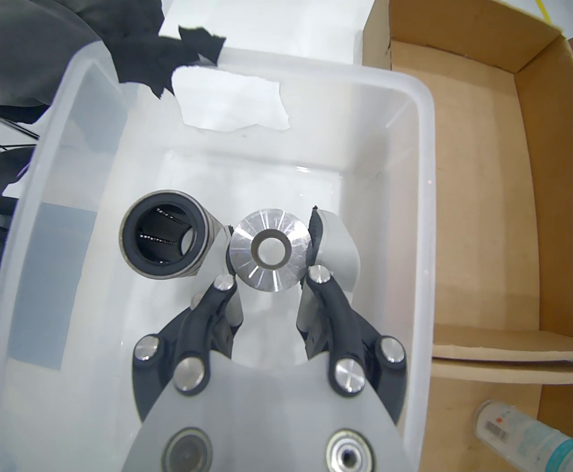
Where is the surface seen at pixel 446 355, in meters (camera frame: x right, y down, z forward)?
(0.097, 0.074, 0.116)

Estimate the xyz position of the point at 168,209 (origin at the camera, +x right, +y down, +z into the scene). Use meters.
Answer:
(-0.069, -0.011, 0.132)

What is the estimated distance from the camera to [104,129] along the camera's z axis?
136 mm

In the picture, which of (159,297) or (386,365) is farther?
(159,297)

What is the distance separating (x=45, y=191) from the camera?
0.320 ft

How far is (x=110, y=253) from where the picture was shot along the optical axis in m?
0.180

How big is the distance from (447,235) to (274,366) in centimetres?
19.9

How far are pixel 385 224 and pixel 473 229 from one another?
0.143m

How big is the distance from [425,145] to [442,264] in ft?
0.452

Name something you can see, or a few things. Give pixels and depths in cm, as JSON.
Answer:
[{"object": "black-ringed bearing", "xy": [162, 234], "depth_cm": 14.5}, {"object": "silver disc", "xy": [270, 256], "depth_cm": 11.0}]

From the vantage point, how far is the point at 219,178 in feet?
0.660

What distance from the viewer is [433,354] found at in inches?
4.54

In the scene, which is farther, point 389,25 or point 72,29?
point 72,29

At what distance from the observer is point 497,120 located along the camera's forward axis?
0.721 feet

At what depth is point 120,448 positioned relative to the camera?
0.158 metres

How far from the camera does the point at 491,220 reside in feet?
0.657

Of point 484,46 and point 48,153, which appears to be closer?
point 48,153

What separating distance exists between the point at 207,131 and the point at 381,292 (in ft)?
0.571
